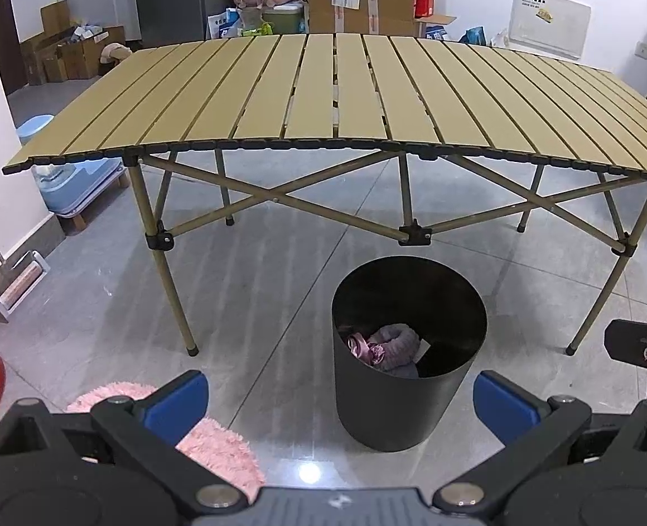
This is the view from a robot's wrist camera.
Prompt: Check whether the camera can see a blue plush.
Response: No

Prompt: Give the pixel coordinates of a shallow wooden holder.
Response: Shallow wooden holder not found

